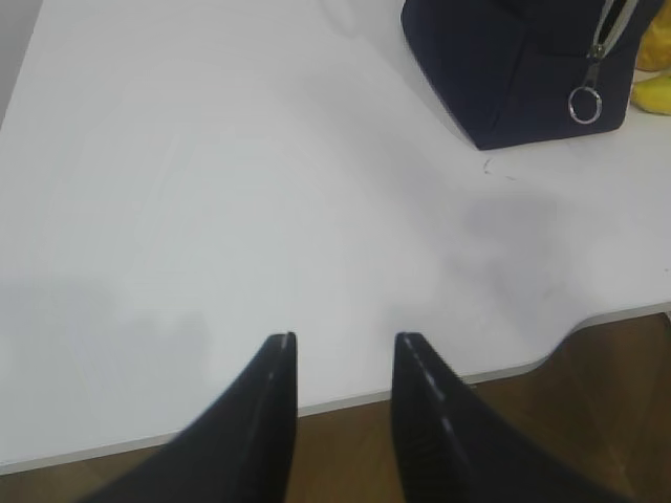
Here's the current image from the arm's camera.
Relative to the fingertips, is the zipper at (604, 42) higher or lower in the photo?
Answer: The zipper at (604, 42) is higher in the photo.
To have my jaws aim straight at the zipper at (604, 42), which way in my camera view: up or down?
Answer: Up in the wrist-cam view.
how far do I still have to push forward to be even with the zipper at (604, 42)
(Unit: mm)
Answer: Roughly 350 millimetres ahead of the tips.
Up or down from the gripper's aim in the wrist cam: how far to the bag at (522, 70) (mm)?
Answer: Should be 46 millimetres up.
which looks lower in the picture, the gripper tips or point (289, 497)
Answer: In the picture, point (289, 497) appears lower than the gripper tips.
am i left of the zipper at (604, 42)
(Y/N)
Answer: Y
